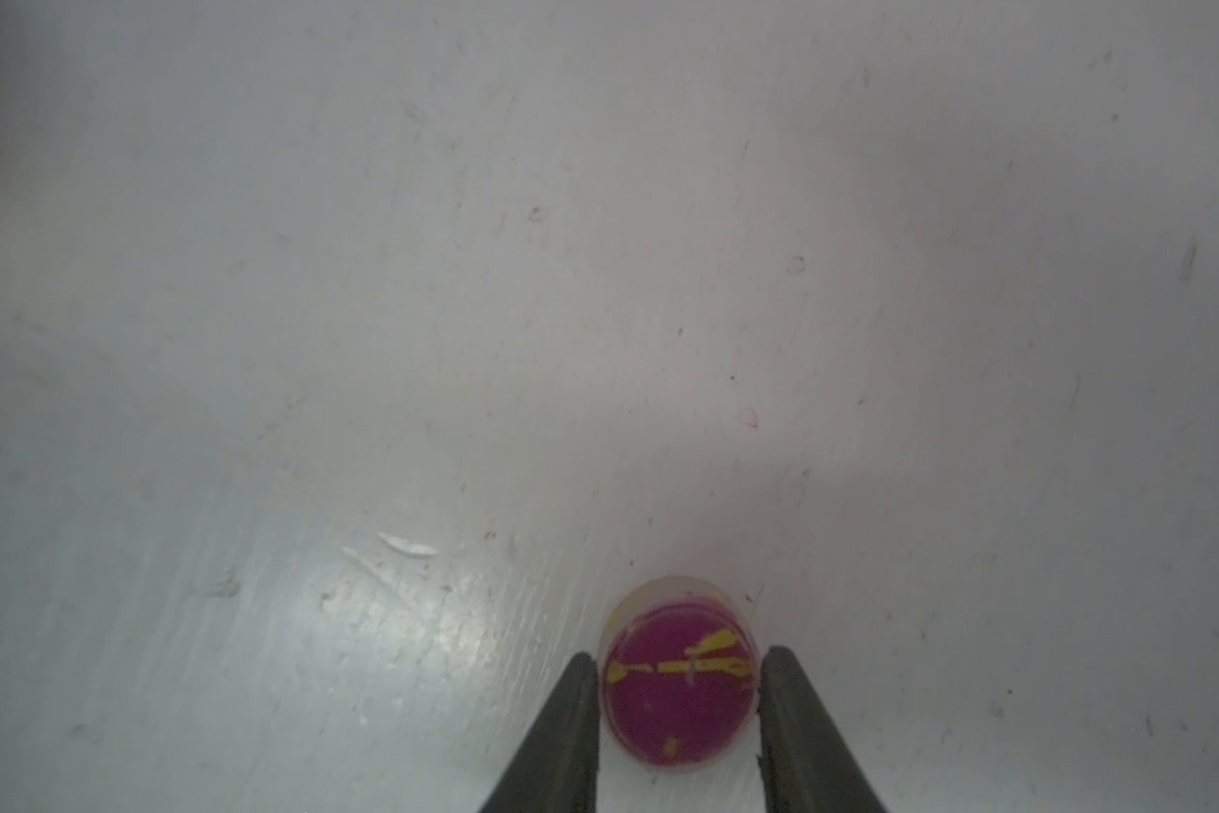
What does the pink lid @ [678, 690] measure across? Report lengths in millimeters.
approx. 28 millimetres
Depth estimate for the pink lid @ [678, 690], please. Report lengths in millimeters.
approx. 83 millimetres
